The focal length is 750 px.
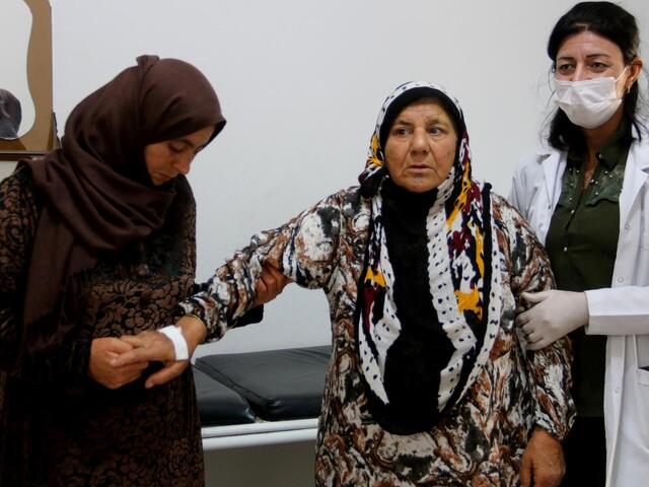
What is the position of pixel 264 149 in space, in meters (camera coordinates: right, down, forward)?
(-0.23, -0.36, 2.83)

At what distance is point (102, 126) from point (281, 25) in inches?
60.4

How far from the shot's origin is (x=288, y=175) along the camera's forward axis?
2877 mm

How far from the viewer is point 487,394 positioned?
1.54 m

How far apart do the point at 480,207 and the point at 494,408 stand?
0.43m

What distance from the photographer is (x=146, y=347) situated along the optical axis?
1404mm

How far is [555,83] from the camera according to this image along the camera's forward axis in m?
1.92

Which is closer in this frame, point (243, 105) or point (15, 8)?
point (15, 8)

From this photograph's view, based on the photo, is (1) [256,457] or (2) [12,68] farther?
(1) [256,457]

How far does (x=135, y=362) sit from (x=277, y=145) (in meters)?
1.59

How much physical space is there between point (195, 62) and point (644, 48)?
211cm

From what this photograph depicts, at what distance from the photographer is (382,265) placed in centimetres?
156

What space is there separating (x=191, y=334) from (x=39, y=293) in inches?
11.5

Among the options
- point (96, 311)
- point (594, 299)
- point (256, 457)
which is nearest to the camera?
point (96, 311)

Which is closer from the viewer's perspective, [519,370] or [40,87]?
[519,370]

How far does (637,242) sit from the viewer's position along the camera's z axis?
178 cm

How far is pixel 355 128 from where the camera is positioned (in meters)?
2.98

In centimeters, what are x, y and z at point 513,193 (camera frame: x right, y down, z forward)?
(54, -14, 213)

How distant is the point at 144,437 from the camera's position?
146cm

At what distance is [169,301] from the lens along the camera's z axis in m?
1.49

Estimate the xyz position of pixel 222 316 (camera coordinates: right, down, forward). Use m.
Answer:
(-0.21, 0.15, 1.55)

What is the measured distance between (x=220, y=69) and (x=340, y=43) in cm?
51

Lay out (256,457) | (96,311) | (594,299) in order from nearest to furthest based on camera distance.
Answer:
1. (96,311)
2. (594,299)
3. (256,457)
